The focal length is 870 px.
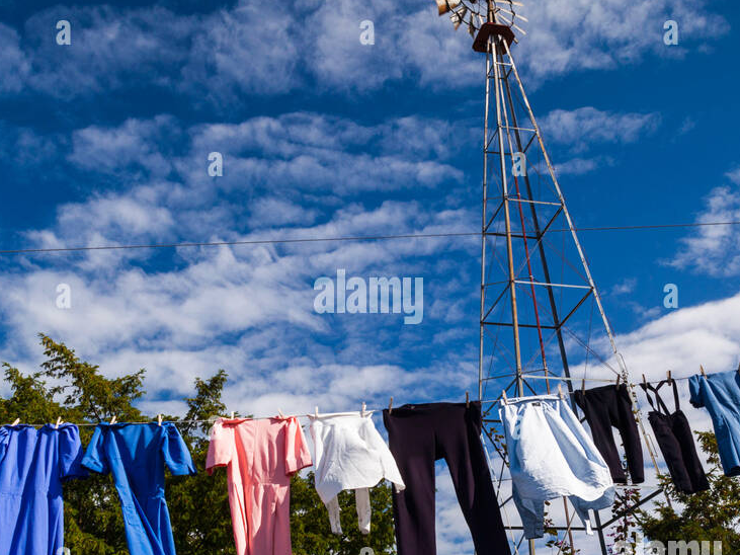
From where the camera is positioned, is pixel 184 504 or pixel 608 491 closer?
pixel 608 491

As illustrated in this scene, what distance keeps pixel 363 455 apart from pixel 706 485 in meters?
4.31

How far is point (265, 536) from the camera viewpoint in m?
8.95

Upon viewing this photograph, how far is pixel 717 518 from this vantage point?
21.8m

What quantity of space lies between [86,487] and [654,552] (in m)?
13.5

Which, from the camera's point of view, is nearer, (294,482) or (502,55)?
(502,55)

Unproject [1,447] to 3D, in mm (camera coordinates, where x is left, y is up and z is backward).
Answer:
(3868, -1782, -9030)

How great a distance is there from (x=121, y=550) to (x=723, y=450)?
1412 centimetres

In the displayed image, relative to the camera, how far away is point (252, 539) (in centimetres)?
893

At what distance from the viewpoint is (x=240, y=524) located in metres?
9.00

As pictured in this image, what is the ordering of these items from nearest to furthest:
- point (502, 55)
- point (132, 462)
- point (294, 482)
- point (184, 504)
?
point (132, 462)
point (502, 55)
point (184, 504)
point (294, 482)

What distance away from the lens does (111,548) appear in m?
19.0

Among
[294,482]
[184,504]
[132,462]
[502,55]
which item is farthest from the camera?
[294,482]

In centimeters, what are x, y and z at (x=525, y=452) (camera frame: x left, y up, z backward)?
(-167, -188, -924)

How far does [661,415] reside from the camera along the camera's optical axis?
1025 centimetres

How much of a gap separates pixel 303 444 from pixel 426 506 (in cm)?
150

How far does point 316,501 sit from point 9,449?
1640 centimetres

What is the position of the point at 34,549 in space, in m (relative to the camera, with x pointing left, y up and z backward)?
(3.34, -2.71, -8.49)

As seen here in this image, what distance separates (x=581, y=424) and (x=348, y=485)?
109 inches

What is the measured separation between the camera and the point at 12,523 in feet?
28.2

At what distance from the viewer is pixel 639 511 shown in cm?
1660

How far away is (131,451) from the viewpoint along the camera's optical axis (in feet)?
29.6

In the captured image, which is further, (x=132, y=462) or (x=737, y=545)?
(x=737, y=545)
